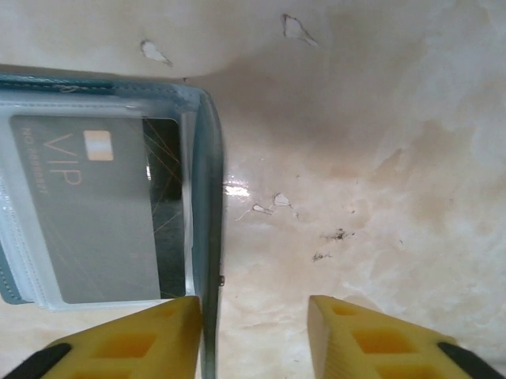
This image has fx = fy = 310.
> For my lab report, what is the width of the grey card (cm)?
4.3 centimetres
